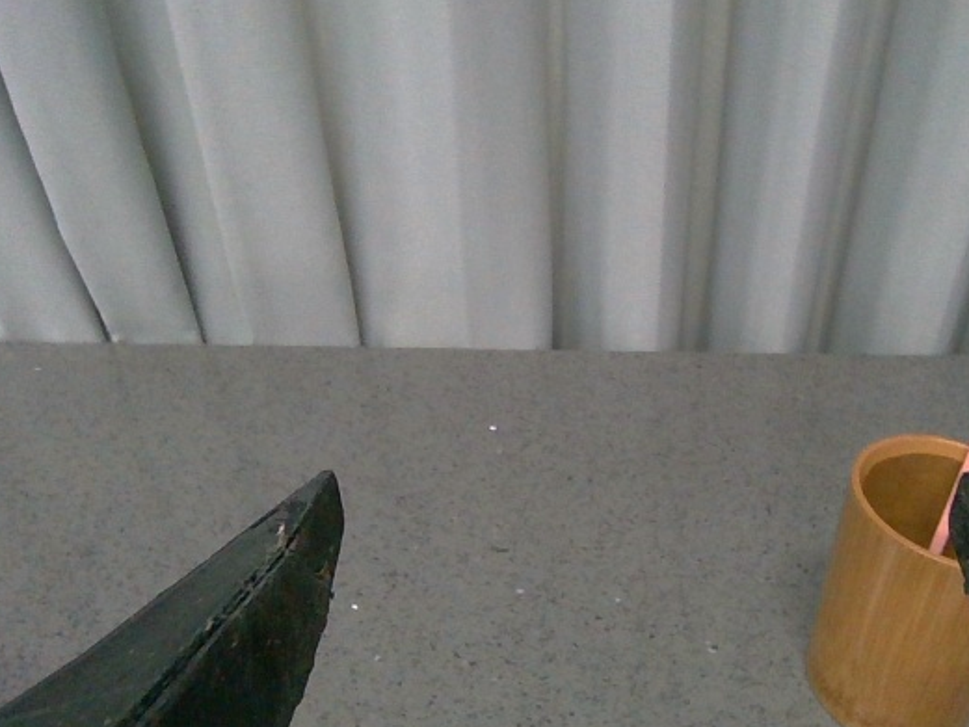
**Question:** Suppose a fan blew on the bamboo holder at (915, 597) from the side that faces the centre of the picture. Which way would it get pushed, left or right? Return JSON.
**Answer:** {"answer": "right"}

**Question:** Pushing it away from the image centre, which direction does the bamboo holder at (915, 597) go: left or right? Return JSON.
**Answer:** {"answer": "right"}

